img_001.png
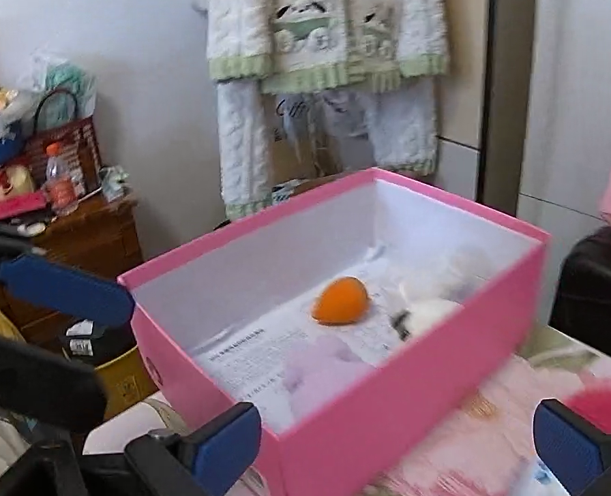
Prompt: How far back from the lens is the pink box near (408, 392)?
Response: Around 30.1 centimetres.

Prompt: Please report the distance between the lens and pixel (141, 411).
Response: Around 39.8 centimetres.

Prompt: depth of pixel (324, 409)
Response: Around 24.9 centimetres.

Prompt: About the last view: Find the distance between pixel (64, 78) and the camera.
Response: Around 122.9 centimetres.

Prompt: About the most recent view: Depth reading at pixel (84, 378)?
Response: Around 11.7 centimetres.

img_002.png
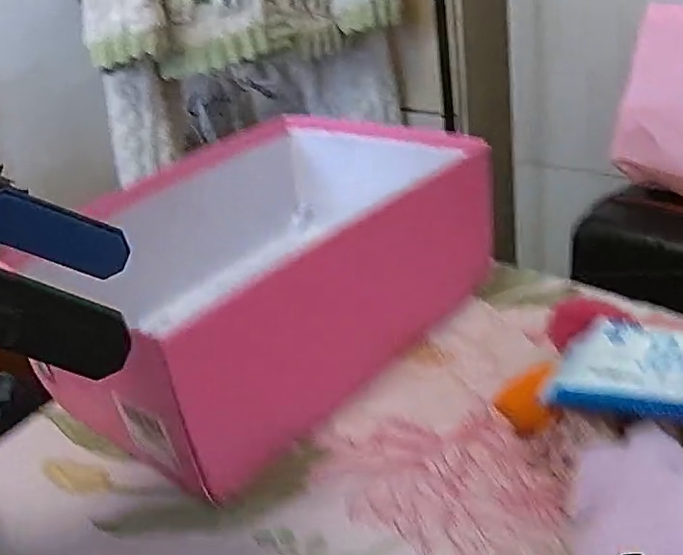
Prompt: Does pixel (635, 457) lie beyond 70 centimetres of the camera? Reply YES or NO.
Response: NO.

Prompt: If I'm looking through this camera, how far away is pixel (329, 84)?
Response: Around 140.8 centimetres.

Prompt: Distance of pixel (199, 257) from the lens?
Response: Around 58.0 centimetres.

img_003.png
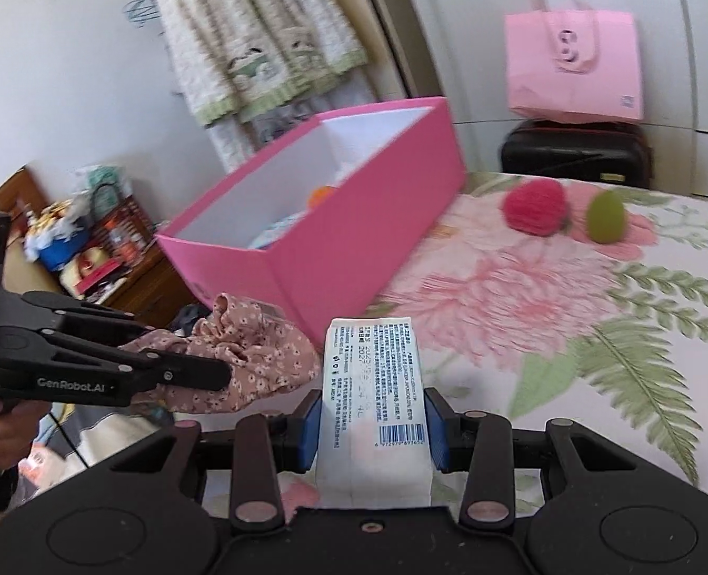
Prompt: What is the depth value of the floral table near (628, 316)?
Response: Around 22.4 centimetres.

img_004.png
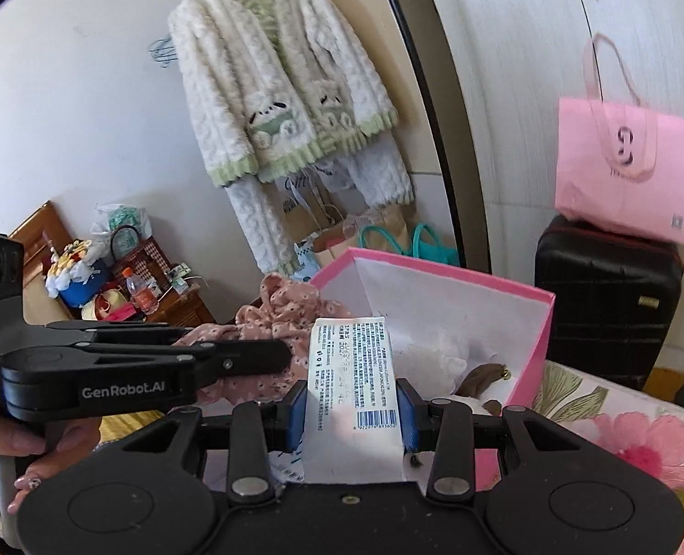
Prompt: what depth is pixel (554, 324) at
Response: Around 67.9 centimetres.

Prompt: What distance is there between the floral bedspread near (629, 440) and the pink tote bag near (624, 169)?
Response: Around 55.1 centimetres.

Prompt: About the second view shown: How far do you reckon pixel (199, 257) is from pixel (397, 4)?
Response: Around 84.2 centimetres.

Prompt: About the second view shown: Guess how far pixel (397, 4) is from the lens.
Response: Around 124.1 centimetres.

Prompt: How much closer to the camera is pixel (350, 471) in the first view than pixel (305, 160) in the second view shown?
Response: 32.5 centimetres.

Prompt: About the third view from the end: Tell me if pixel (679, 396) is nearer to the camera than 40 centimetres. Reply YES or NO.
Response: YES.

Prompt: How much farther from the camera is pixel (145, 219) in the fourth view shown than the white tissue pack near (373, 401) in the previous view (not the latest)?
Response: 100.7 centimetres.

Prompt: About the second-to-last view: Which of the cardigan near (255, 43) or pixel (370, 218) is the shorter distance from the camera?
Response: Pixel (370, 218).

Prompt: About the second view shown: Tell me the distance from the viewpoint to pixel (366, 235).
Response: Around 41.0 centimetres.

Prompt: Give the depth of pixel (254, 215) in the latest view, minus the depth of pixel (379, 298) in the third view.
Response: 57.7 centimetres.

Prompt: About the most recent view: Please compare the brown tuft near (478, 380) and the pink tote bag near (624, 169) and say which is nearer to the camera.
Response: The brown tuft.

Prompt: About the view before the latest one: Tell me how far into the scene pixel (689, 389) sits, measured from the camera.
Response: Around 16.5 centimetres.

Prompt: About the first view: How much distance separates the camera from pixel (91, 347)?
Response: Around 108.6 centimetres.

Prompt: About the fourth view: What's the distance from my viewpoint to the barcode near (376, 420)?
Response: Around 11.7 centimetres.

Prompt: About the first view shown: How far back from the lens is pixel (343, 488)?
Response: Around 29.5 centimetres.

